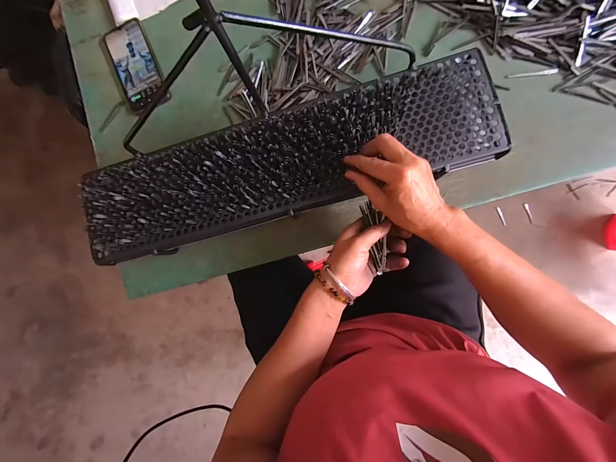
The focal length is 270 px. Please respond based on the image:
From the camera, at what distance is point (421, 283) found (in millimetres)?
442

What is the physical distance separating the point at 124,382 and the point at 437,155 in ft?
4.544

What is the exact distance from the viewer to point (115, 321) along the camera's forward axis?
1148 millimetres

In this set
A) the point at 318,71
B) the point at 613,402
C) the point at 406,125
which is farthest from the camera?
the point at 318,71

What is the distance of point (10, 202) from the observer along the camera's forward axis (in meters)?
1.102

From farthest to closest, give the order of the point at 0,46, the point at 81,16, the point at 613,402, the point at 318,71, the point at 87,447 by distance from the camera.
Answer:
the point at 87,447, the point at 0,46, the point at 81,16, the point at 318,71, the point at 613,402

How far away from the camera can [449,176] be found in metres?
0.417

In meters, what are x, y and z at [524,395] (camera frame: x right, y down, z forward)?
(0.173, 0.132, 0.217)

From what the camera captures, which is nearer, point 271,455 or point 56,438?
point 271,455

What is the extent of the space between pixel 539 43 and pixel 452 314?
425 mm

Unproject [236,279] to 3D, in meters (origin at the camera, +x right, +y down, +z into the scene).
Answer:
(-0.146, 0.099, 0.556)

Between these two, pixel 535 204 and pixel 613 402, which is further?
pixel 535 204

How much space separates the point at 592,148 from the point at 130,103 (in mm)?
738

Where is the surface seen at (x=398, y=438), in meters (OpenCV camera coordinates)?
(0.071, 0.162, 0.212)

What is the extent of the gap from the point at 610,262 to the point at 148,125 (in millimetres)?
1430

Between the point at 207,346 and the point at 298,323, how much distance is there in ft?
3.112

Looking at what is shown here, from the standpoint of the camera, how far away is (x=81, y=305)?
1267 millimetres

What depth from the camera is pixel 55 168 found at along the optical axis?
1129 mm

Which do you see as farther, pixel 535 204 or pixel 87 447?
pixel 87 447

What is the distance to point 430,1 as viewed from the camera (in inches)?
16.80

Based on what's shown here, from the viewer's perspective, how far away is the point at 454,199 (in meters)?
0.418

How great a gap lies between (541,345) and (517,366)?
21.4cm

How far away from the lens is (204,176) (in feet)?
1.229
